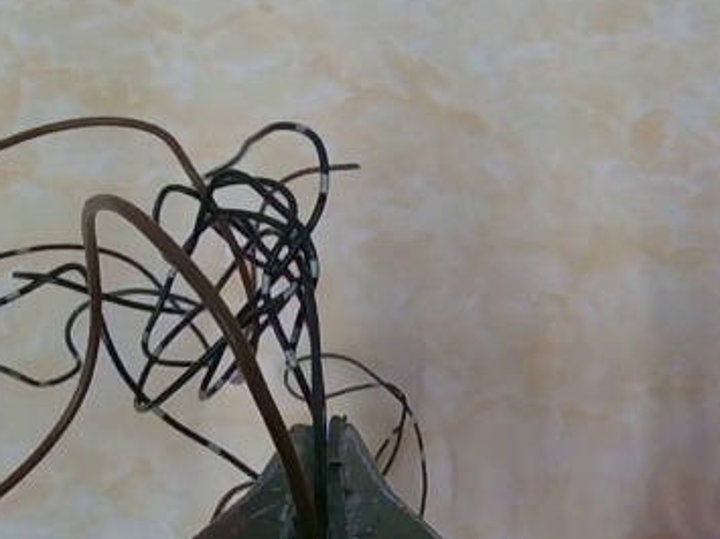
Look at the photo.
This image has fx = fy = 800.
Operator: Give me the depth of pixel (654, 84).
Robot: 13.4 inches
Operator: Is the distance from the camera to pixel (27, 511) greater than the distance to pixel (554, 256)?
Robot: no
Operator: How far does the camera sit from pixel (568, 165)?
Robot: 12.9 inches
